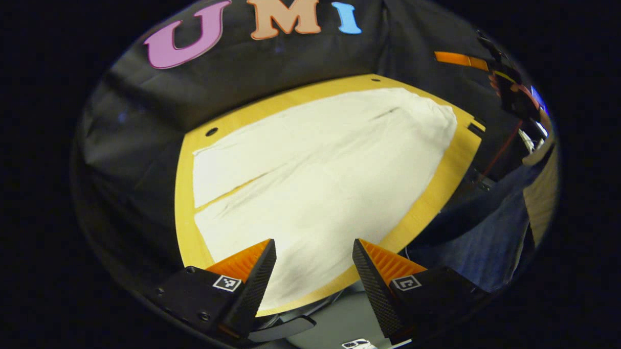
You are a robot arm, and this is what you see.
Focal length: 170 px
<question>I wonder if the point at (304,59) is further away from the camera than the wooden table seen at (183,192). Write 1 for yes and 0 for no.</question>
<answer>1</answer>
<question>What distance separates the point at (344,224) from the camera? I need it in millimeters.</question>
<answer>~210 millimeters</answer>
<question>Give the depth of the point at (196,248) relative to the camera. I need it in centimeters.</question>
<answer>~20.2 centimeters</answer>
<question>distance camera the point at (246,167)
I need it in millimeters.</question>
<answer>~305 millimeters</answer>
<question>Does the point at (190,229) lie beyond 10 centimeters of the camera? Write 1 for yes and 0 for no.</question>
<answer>1</answer>
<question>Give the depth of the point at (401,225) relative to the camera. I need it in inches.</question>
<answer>~7.7 inches</answer>
